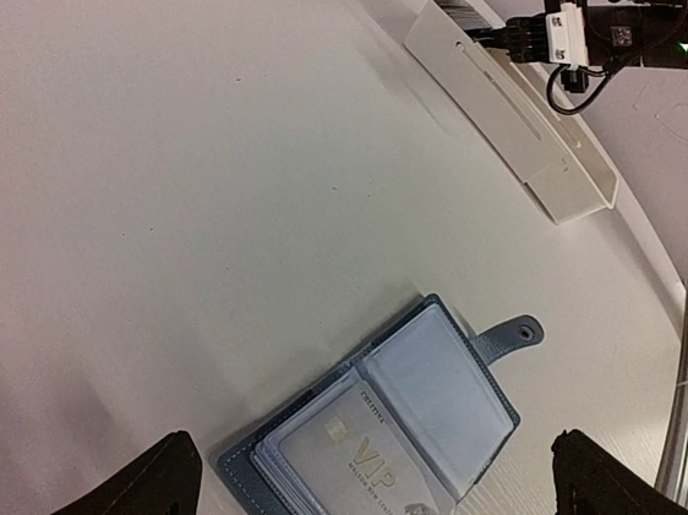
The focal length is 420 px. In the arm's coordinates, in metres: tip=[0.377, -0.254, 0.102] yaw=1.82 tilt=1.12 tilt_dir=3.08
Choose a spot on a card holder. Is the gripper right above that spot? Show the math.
Card holder: pixel (447, 384)
Where the gripper would land: (266, 471)
Gap right in the picture ≈ 0.100 m
Gap up in the picture ≈ 0.053 m
Picture right, in the arm's axes = (cos(yaw), sin(yaw)) = (cos(1.82), sin(1.82)) = (-0.247, 0.969)
Picture up, in the arm's axes = (-sin(yaw), cos(yaw)) = (-0.969, -0.247)
Move = gap right × picture right + gap up × picture up = 0.100 × (-0.247, 0.969) + 0.053 × (-0.969, -0.247) = (-0.076, 0.084) m
Goal = tip + move = (0.377, -0.254) + (-0.076, 0.084) = (0.301, -0.170) m
Length of the move = √((-0.076)² + 0.084²) = 0.113 m
Lined up (within 0.02 m)? 0.113 ≥ 0.02, so no
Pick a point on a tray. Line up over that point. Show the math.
Tray: pixel (508, 97)
Where the gripper would land: (266, 471)
Gap right in the picture ≈ 0.162 m
Gap up in the picture ≈ 0.305 m
Picture right, in the arm's axes = (cos(yaw), sin(yaw)) = (cos(1.82), sin(1.82)) = (-0.247, 0.969)
Picture up, in the arm's axes = (-sin(yaw), cos(yaw)) = (-0.969, -0.247)
Move = gap right × picture right + gap up × picture up = 0.162 × (-0.247, 0.969) + 0.305 × (-0.969, -0.247) = (-0.336, 0.082) m
Goal = tip + move = (0.377, -0.254) + (-0.336, 0.082) = (0.041, -0.172) m
Length of the move = √((-0.336)² + 0.082²) = 0.346 m
Already lined up (within 0.02 m)? 0.346 ≥ 0.02, so no
